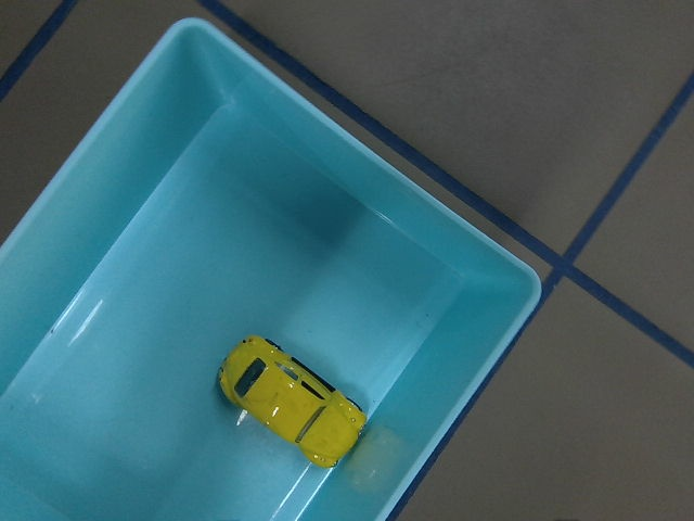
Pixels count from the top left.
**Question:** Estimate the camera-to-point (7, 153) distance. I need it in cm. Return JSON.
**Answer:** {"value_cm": 35.3}

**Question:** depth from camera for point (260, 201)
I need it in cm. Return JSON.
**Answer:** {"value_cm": 36.2}

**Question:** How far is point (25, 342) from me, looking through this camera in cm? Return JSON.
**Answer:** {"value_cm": 33.4}

